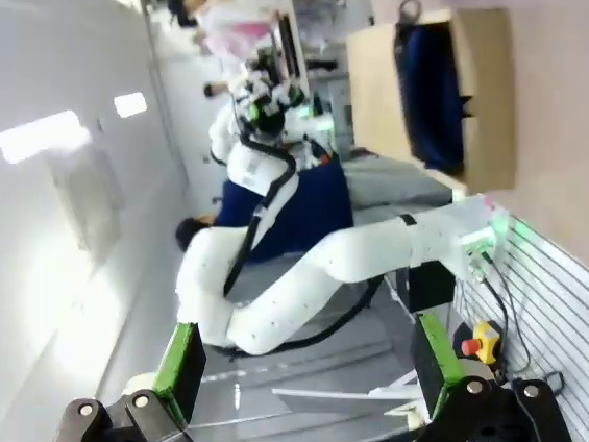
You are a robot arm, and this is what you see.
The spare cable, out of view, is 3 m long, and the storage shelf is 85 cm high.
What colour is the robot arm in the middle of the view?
The robot arm is white.
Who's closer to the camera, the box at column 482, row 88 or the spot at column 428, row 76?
The box
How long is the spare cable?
The spare cable is 3 m long.
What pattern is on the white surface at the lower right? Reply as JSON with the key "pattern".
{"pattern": "parallel lines"}
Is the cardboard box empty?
No, there is something in the cardboard box.
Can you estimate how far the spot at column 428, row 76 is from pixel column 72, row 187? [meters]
2.688 m
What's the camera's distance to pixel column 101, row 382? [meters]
2.186 m
